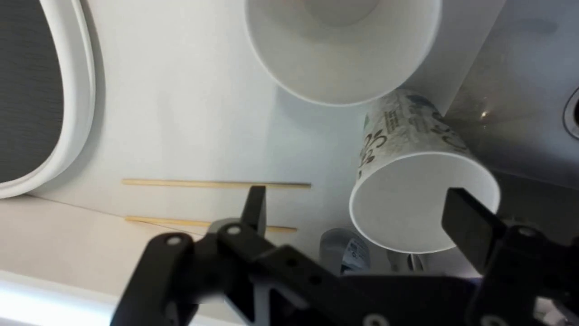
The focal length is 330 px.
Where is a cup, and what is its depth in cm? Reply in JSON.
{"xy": [413, 168], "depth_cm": 25.5}
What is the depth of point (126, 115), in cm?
33.8
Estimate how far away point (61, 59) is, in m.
0.268
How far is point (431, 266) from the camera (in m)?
0.410
